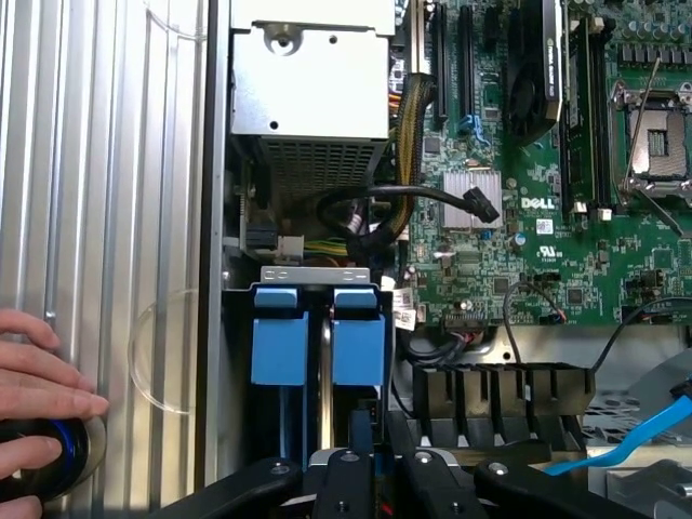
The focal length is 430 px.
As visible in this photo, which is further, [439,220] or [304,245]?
[439,220]

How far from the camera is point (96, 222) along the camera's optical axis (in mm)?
328

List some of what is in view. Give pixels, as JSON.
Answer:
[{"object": "blue flat cable", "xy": [638, 434]}]

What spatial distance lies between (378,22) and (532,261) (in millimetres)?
222

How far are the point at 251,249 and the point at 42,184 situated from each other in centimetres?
24.3

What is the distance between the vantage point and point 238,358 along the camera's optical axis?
0.186m

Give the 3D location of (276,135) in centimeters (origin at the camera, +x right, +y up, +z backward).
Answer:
(-2.7, 5.1, -16.8)

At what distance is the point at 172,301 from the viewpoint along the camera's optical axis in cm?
32.7

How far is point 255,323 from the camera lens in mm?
170

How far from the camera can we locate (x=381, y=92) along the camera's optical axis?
6.77 inches

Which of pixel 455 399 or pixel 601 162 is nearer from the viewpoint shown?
pixel 455 399

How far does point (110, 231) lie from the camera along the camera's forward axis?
0.328 meters

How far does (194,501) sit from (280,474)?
21 millimetres

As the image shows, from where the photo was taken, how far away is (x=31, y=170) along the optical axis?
32.7 centimetres

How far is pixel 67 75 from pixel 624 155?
447mm

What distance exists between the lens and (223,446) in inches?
6.53

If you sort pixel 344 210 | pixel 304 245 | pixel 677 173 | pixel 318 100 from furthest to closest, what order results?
pixel 677 173, pixel 344 210, pixel 304 245, pixel 318 100

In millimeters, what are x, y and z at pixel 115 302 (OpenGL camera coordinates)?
(-176, -29, -324)
